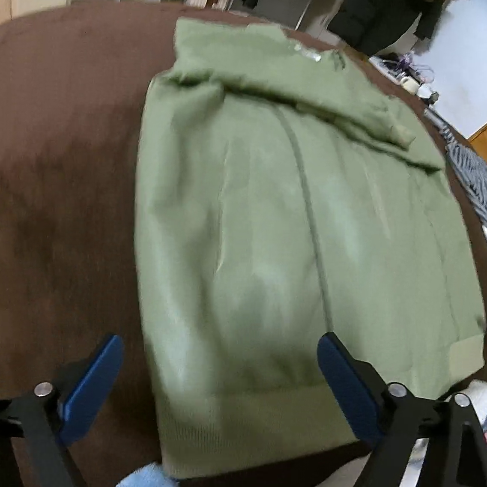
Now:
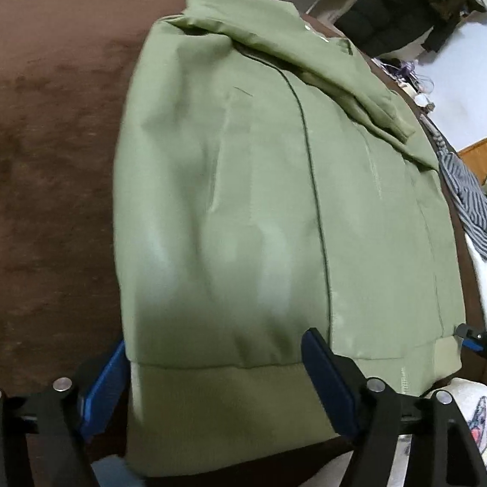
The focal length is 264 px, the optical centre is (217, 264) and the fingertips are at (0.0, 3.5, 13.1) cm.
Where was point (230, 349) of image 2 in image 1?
[240, 379]
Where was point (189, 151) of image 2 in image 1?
[195, 218]
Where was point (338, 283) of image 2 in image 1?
[338, 310]
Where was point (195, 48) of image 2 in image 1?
[190, 110]
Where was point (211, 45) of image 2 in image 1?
[203, 101]
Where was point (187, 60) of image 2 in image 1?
[184, 126]
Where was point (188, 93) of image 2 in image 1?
[188, 159]
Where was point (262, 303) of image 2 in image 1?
[266, 340]
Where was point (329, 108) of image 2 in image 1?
[323, 139]
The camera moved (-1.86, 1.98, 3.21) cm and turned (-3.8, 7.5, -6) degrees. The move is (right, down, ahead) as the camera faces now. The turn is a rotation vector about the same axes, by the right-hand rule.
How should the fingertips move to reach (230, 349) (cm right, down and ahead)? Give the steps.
Match in image 1: (240, 379)
Lens distortion: small
Without the rotation = (240, 379) rotated by (3.8, -7.5, 6) degrees = (194, 359)
Shift in x = 194 - 230 = -36 px
Pixels from centre = 194 - 217 = -23 px
Depth = (focal length * move right - pixels from centre * move ahead) / shift = (264 * (-1.86) - (-23) * 3.21) / (-36) = (-491.04 - (-73.83)) / (-36) = -417.21 / (-36) = 11.6 cm
Right of the camera ≈ 0.6 cm
Down from the camera ≈ 3.9 cm
Offset = (right, down, depth) - fingertips = (0.6, 3.9, 11.6) - (0.0, 3.5, 13.1) = (0.6, 0.4, -1.5) cm
Between the fingers? yes
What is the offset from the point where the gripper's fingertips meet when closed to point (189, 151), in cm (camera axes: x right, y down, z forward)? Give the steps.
Match in image 1: (195, 218)
Lens distortion: too large to triangulate
Depth ≈ 13.6 cm
Right of the camera ≈ -1.5 cm
Down from the camera ≈ -6.3 cm
Offset = (right, down, depth) - fingertips = (-1.5, -6.3, 13.6) - (0.0, 3.5, 13.1) = (-1.5, -9.8, 0.5) cm
Between the fingers? no
